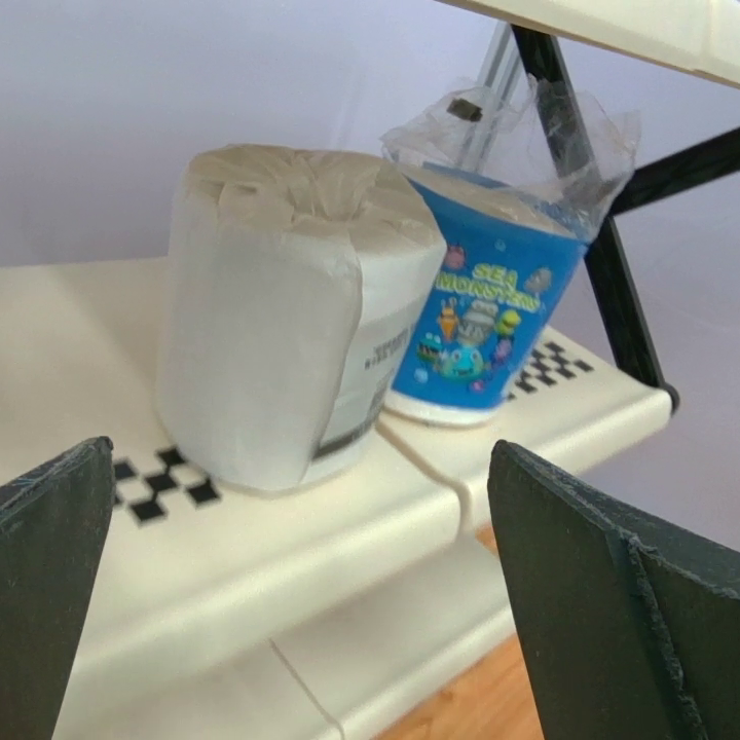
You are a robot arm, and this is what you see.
By how much should the gripper move forward to bring its tips level with the blue roll at <477, 316>? Answer in cm. Just the number. Answer: 14.0
By how much should the gripper move forward to bring its tips level with the white-wrapped roll at <286, 323>? Answer in cm. Just the number. Answer: 7.6
Right or left: which way to slide the gripper toward the blue roll at <477, 316>? Answer: right
Determine the left-right offset of the white-wrapped roll at <286, 323> from the fingertips. Answer in cm. Answer: left by 0.6
